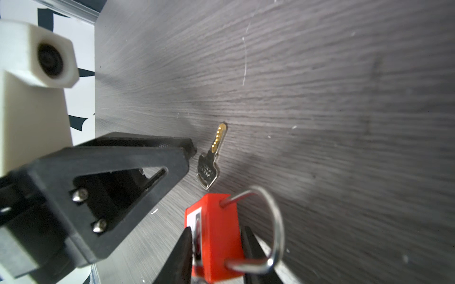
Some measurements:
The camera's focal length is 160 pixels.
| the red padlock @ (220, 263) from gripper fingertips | 20 millimeters |
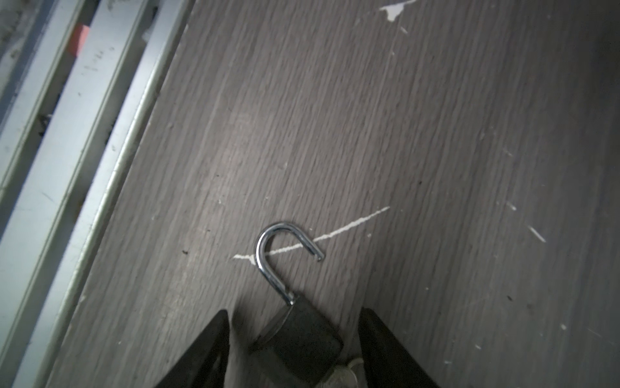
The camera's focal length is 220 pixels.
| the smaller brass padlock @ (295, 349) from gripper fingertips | 11 millimeters |
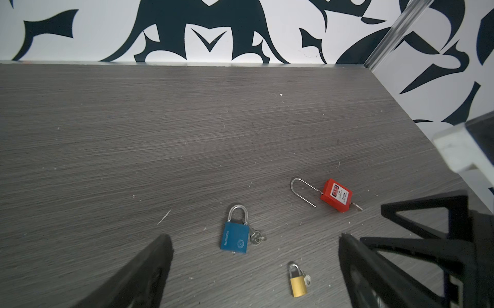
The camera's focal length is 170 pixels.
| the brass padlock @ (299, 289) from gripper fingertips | 207 millimeters |
